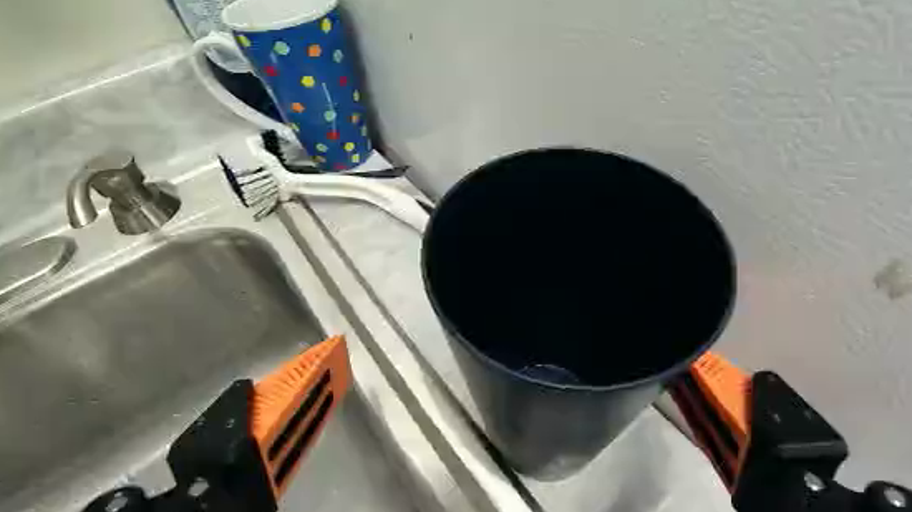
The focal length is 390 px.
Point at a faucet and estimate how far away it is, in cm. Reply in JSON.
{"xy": [141, 206], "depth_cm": 34.5}
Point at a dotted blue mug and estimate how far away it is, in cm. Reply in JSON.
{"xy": [289, 35], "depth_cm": 28.7}
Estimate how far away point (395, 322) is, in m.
0.287
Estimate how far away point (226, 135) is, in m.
0.432
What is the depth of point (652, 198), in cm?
13.6
